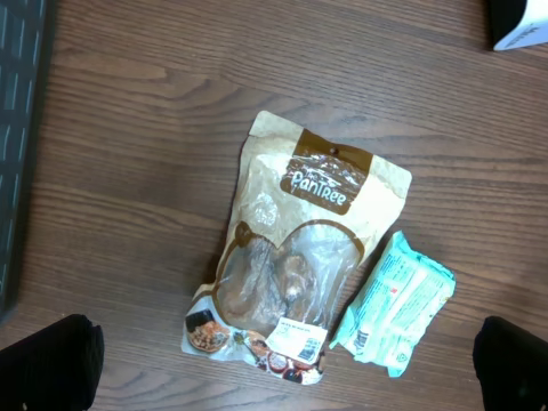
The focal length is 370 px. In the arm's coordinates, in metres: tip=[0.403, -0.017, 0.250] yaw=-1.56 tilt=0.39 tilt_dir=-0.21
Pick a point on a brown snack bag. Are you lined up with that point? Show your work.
Brown snack bag: at (321, 192)
Spot straight below the gripper: (251, 224)
Offset right in the picture ~ 0.064 m
Offset up in the picture ~ 0.027 m
Picture right, in the arm's axes = (cos(yaw), sin(yaw)) = (cos(-1.56), sin(-1.56)) = (0.011, -1.000)
Picture up, in the arm's axes = (-sin(yaw), cos(yaw)) = (1.000, 0.011)
Move = offset right * picture right + offset up * picture up = 0.064 * (0.011, -1.000) + 0.027 * (1.000, 0.011) = (0.028, -0.064) m
Target = tip + move = (0.403, -0.017) + (0.028, -0.064) = (0.431, -0.081) m
Distance to move = sqrt(0.028**2 + (-0.064)**2) = 0.070 m
Lined up (within 0.02 m)? 0.070 >= 0.02, so no
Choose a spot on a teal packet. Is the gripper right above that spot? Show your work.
Teal packet: at (402, 297)
Spot straight below the gripper: (251, 224)
Offset right in the picture ~ 0.138 m
Offset up in the picture ~ -0.067 m
Picture right, in the arm's axes = (cos(yaw), sin(yaw)) = (cos(-1.56), sin(-1.56)) = (0.011, -1.000)
Picture up, in the arm's axes = (-sin(yaw), cos(yaw)) = (1.000, 0.011)
Move = offset right * picture right + offset up * picture up = 0.138 * (0.011, -1.000) + (-0.067) * (1.000, 0.011) = (-0.065, -0.139) m
Target = tip + move = (0.403, -0.017) + (-0.065, -0.139) = (0.338, -0.156) m
Distance to move = sqrt((-0.065)**2 + (-0.139)**2) = 0.153 m
Lined up (within 0.02 m)? 0.153 >= 0.02, so no
